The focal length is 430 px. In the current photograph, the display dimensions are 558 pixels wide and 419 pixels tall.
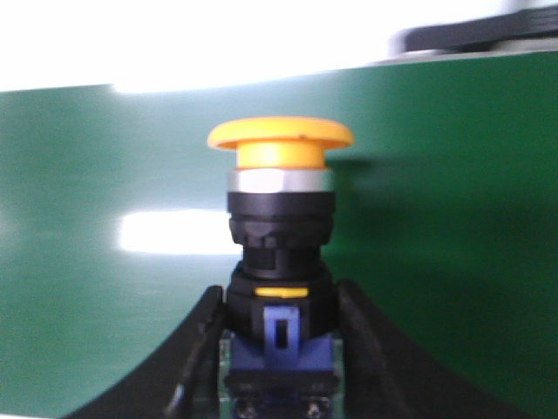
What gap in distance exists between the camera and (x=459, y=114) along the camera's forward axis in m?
0.161

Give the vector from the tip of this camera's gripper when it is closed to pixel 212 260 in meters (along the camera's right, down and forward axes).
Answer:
(-0.029, -0.007, 0.056)

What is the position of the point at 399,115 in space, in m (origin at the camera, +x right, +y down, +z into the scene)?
(0.045, -0.033, 0.165)

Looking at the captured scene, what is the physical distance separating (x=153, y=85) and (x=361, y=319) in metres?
0.137

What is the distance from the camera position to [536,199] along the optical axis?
0.512ft

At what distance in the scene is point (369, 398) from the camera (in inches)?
3.19

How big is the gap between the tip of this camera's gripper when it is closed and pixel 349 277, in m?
0.053

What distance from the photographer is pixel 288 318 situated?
95 mm

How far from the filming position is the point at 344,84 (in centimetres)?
16.8

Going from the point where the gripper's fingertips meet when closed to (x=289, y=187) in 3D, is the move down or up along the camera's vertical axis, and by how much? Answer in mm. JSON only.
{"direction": "up", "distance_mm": 35}

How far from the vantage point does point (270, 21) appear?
20.5 cm

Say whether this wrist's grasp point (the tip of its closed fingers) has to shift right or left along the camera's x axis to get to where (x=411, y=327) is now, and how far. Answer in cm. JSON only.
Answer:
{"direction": "right", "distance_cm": 4.7}

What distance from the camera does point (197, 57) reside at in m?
0.210

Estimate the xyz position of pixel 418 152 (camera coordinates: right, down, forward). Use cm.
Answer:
(5.2, -1.8, 16.3)

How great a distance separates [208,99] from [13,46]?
0.133m

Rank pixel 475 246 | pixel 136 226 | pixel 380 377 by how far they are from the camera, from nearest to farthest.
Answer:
pixel 380 377
pixel 475 246
pixel 136 226

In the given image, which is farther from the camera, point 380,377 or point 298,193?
point 298,193

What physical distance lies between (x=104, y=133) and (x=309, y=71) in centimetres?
9.1

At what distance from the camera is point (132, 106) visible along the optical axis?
7.20 inches

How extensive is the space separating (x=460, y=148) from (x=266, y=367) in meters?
0.111

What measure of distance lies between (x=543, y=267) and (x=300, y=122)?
11.4 centimetres

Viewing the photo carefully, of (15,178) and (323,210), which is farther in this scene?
(15,178)

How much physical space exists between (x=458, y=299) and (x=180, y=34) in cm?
17.5

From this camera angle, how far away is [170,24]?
0.215m

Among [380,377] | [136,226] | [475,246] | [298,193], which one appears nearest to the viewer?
[380,377]

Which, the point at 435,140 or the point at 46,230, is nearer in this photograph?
the point at 435,140

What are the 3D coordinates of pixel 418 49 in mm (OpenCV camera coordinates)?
(55, -61, 175)
